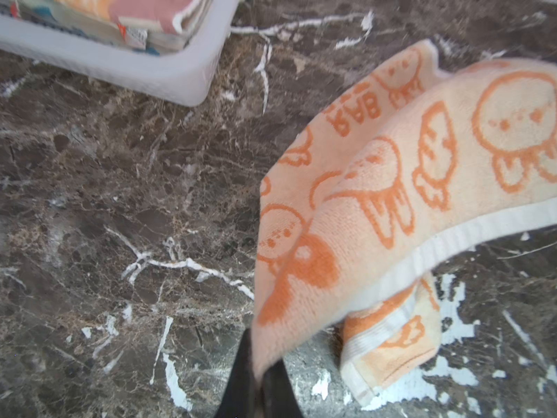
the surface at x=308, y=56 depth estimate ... 10 in
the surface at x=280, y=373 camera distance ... 3 in
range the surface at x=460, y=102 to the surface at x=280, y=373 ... 7 in
